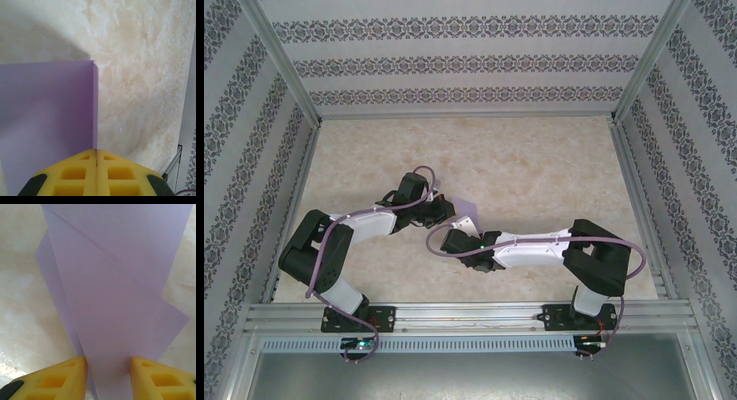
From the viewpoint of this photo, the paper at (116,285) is 12.2 cm away.
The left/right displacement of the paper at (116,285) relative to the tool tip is 0.6 cm to the right.
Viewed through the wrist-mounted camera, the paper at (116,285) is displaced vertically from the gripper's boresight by 3.1 cm up.
